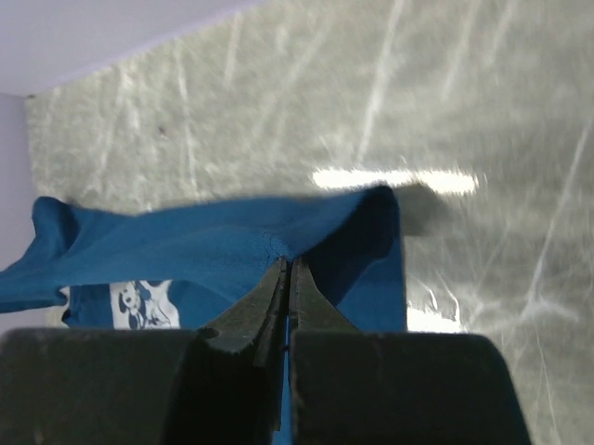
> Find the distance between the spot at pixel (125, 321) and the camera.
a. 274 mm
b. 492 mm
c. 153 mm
b. 492 mm
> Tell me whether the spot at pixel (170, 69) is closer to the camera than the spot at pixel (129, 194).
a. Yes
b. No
a. Yes
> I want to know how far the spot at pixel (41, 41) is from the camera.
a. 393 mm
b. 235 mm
a. 393 mm
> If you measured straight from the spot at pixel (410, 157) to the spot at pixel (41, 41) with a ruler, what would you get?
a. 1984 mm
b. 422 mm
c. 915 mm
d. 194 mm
b. 422 mm
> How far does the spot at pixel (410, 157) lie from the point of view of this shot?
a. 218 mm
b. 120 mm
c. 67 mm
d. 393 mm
a. 218 mm
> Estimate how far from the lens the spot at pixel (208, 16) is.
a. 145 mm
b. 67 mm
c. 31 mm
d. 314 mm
d. 314 mm
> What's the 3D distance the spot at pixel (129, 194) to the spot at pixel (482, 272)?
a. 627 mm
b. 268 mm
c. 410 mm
c. 410 mm
